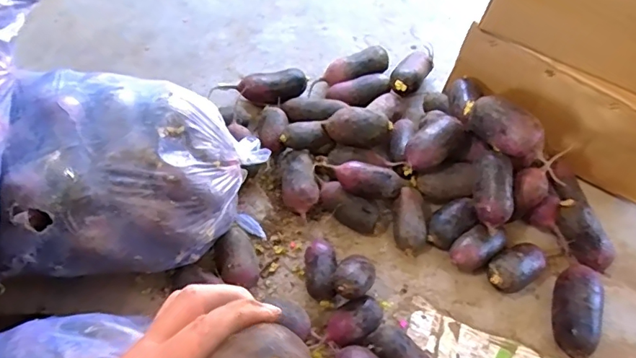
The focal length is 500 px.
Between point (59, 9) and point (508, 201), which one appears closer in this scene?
point (508, 201)

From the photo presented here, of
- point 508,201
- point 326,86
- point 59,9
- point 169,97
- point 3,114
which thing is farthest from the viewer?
point 59,9

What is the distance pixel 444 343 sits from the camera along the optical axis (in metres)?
0.770

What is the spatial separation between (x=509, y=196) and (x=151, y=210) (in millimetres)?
554

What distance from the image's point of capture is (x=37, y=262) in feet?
2.171

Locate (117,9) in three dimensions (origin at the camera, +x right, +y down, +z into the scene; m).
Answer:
(-0.451, -0.381, 1.121)

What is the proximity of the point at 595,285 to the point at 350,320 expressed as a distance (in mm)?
397

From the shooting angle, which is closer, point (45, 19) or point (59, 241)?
point (59, 241)

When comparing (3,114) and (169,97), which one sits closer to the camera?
(3,114)

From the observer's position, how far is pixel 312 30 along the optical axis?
3.786 feet

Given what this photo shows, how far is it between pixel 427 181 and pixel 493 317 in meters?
0.250

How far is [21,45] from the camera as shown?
1.069 meters

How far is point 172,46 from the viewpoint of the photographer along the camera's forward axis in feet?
3.493

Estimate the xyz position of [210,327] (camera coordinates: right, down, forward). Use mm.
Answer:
(-55, 76, 256)

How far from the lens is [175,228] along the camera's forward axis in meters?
0.667

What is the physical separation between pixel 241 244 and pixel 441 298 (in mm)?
339

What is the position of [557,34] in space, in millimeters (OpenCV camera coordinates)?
(383, -231, 793)

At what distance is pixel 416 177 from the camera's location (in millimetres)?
892

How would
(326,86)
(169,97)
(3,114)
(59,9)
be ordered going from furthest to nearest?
(59,9), (326,86), (169,97), (3,114)

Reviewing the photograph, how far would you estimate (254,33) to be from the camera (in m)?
1.122

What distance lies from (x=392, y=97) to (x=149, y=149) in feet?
1.625

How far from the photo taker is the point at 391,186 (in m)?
0.833

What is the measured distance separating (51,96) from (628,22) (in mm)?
828
